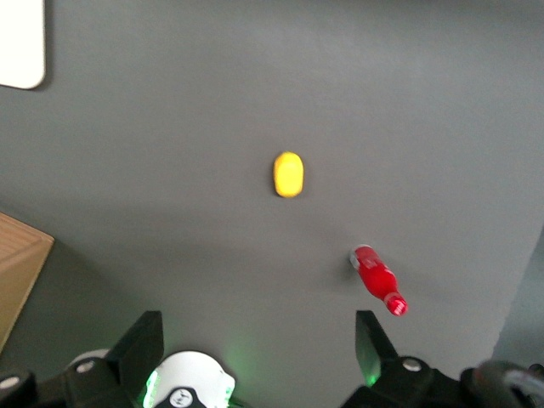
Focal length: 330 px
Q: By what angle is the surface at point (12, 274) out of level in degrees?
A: 89
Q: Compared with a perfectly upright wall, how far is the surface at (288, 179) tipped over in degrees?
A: 85
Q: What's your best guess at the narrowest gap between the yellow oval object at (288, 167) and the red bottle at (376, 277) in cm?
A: 16
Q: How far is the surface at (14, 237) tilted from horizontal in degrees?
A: 90
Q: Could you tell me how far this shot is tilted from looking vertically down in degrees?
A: 16
